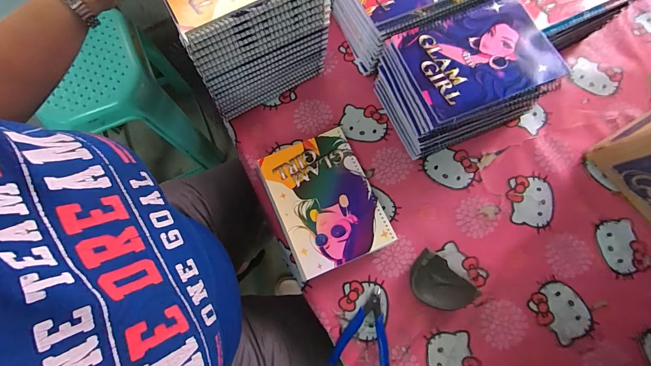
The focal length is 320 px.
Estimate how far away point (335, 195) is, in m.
0.486
